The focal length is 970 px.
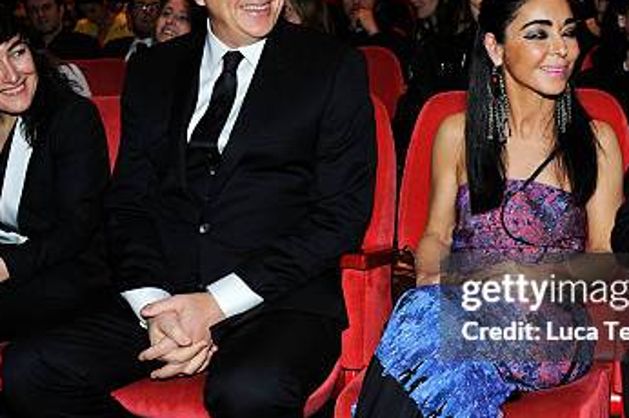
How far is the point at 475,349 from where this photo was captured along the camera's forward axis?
6.67 feet

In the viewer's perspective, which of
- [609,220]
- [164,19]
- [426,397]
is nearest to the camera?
[426,397]

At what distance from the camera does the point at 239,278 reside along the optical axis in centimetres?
228

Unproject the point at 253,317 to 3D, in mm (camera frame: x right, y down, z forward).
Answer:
(-147, 262, 2364)

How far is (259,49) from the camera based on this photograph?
2.51 m

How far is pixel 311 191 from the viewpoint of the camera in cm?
246

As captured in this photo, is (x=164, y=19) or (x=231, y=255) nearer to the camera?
(x=231, y=255)

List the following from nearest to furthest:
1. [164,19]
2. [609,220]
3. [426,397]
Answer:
[426,397], [609,220], [164,19]

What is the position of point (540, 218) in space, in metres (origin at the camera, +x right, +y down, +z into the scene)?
(0.56, 0.02, 2.38)

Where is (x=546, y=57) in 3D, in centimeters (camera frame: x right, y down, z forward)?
(58, -38, 239)

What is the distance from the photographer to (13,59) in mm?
2716

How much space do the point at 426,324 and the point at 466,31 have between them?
2368mm

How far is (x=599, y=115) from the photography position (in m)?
2.51

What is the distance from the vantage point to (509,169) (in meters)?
2.46

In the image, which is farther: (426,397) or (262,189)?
(262,189)

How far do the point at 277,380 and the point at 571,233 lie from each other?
2.70 feet

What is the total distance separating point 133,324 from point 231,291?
12.3 inches

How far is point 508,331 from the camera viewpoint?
2.09 metres

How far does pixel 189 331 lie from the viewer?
2.21 metres

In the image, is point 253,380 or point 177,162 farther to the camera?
point 177,162

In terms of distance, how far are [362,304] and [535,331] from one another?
0.45m

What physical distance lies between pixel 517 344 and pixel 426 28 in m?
3.17

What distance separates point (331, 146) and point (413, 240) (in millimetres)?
366
